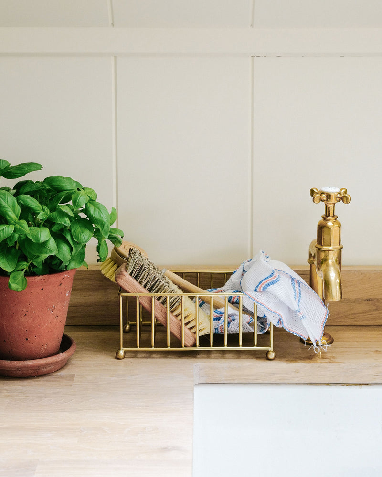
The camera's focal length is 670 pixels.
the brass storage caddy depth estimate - 42.9 inches
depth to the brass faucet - 39.8 inches
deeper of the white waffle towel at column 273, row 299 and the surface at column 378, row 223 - the surface at column 378, row 223
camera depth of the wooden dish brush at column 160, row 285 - 39.3 inches
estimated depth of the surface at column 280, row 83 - 44.8 inches
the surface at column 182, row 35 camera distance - 44.3 inches
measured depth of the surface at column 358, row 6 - 43.8 inches
